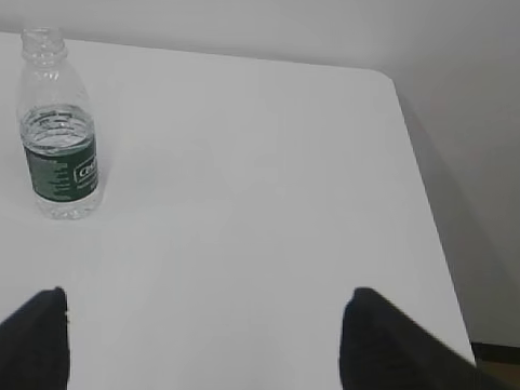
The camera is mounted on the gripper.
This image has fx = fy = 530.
Q1. check: width of the bottle at (55,120) < 3 centimeters?
A: No B: Yes
A1. A

Q2. What distance is the bottle at (55,120) from the camera at?
A: 42.1 centimeters B: 74.4 centimeters
A2. A

